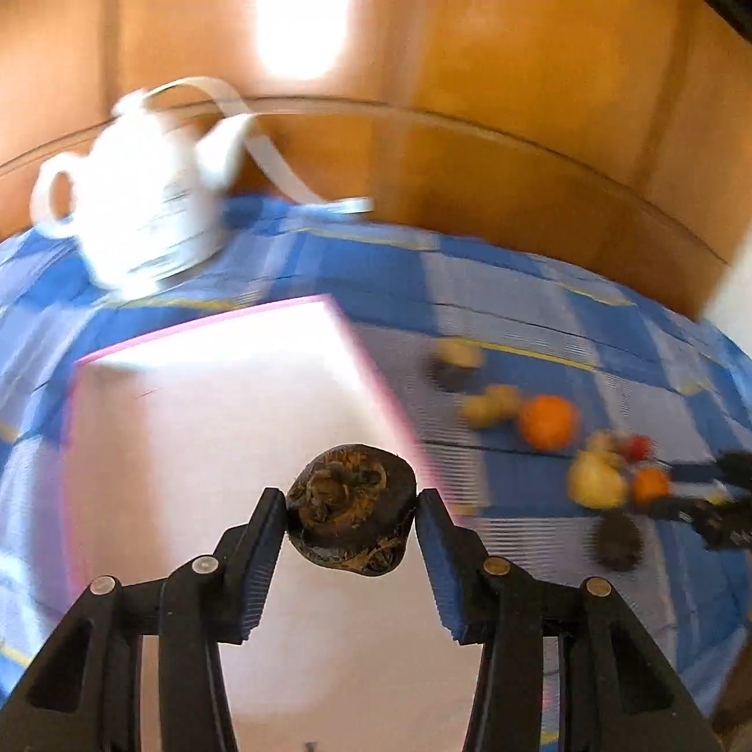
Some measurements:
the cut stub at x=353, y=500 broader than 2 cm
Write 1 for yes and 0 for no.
1

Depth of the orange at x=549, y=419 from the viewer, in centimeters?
approx. 21.9 cm

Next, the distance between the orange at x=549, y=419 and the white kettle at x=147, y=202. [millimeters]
approx. 354 mm

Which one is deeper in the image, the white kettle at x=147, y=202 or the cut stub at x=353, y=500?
the white kettle

